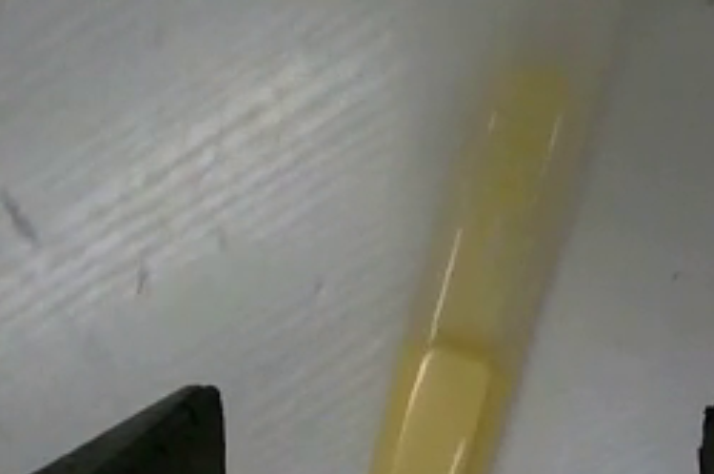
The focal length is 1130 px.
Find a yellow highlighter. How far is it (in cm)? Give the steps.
Location: (492, 261)
Opposite edges: (443, 219), (555, 253)
Apparent size = sqrt((555 - 443)**2 + (253 - 219)**2) = 117 px
Actual size ~ 2.3 cm
Depth = focal length * actual size / apparent size = 1130 * 2.3 / 117 = 22.2 cm
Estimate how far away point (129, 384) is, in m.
0.240
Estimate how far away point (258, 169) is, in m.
0.222
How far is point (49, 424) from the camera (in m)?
0.245
